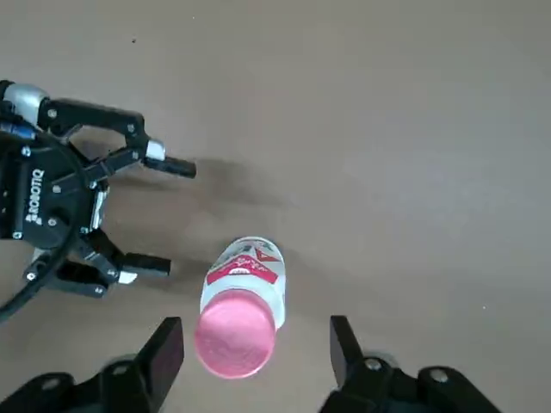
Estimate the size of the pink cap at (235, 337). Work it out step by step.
Actual span ≈ 3.8 cm
Endpoints: (235, 289), (235, 378)
Span in the image = 378 − 289 = 89 px
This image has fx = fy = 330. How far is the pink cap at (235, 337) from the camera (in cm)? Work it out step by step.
Distance = focal length × actual span / span in the image = 330 × 3.8 / 89 = 14.1 cm
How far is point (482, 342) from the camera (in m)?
0.366
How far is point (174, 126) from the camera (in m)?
0.358
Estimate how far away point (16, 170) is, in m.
0.194
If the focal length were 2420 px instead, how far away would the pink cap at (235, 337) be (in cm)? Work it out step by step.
Distance = focal length × actual span / span in the image = 2420 × 3.8 / 89 = 103.3 cm
